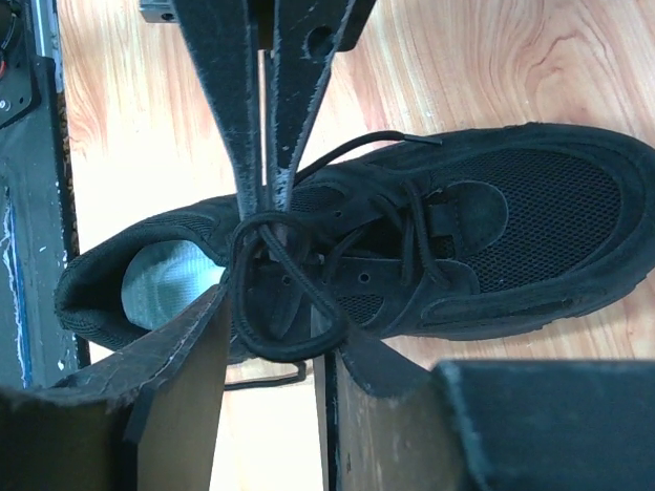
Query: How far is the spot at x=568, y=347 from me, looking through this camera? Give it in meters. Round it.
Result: 0.23 meters
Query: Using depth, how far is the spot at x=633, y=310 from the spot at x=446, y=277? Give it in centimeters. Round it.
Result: 10 centimeters
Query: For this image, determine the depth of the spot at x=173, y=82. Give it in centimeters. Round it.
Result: 34 centimeters
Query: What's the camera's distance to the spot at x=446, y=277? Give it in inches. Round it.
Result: 7 inches
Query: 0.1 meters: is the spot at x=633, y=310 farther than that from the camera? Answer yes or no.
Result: yes
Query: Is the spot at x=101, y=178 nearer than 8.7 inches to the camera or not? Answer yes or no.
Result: no
